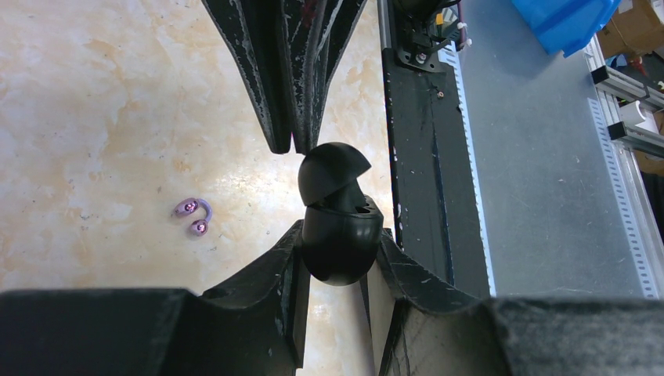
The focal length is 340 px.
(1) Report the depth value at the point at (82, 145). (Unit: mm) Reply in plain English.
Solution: Along the camera's viewing axis, the point at (82, 145) is 244 millimetres out.
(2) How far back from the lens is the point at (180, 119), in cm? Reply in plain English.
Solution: Looking through the camera, the point at (180, 119) is about 28.2 centimetres away.
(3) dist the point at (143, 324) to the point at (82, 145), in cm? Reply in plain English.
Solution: A string stretched from the point at (143, 324) to the point at (82, 145) would measure 27.4 centimetres.
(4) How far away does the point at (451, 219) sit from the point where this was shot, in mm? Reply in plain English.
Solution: Measured from the camera, the point at (451, 219) is 386 millimetres away.
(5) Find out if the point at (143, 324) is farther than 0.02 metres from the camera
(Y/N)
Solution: Y
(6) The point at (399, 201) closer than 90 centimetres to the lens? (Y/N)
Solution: Y
